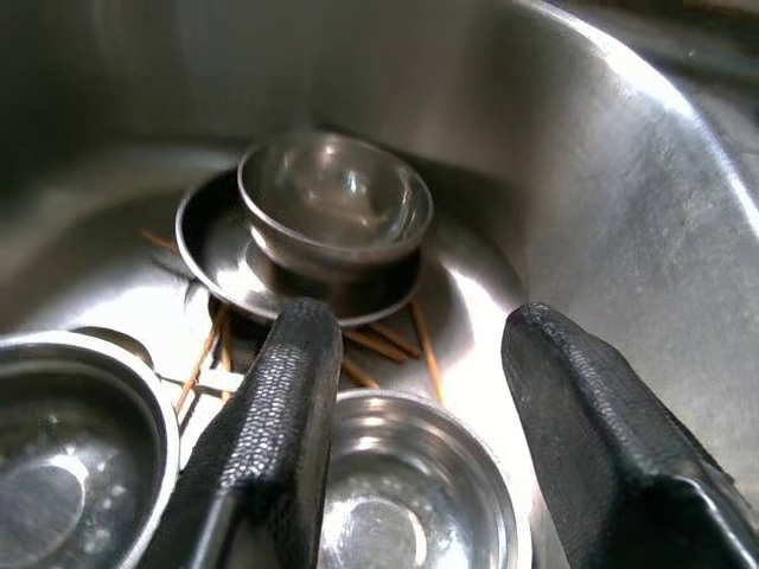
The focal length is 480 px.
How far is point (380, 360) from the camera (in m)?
0.333
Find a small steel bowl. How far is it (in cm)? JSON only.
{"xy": [338, 210], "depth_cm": 40.1}
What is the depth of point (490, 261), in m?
0.372
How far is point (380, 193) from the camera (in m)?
0.388
